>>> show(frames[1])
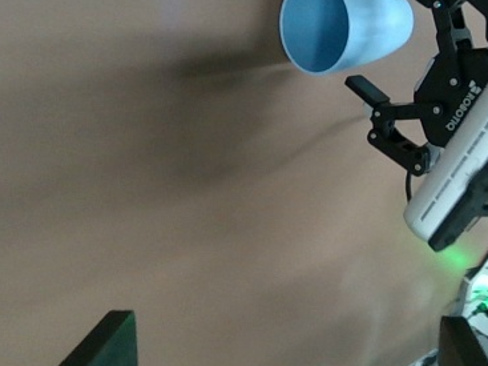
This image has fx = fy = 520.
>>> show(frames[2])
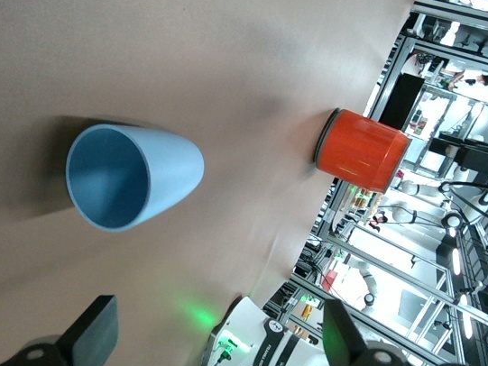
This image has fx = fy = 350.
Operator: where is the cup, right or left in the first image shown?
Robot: right
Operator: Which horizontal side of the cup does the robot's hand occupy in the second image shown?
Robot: right
